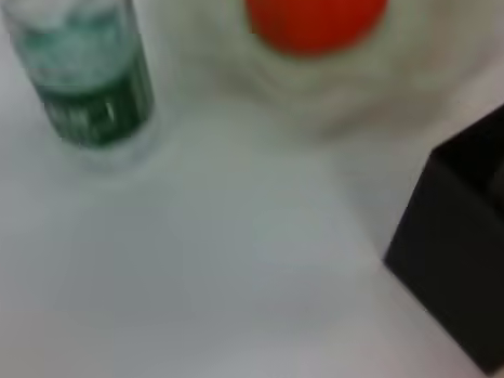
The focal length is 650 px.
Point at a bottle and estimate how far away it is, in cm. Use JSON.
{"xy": [68, 13], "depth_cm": 28.9}
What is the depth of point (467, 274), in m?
0.268
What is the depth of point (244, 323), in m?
0.332
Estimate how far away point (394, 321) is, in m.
0.325
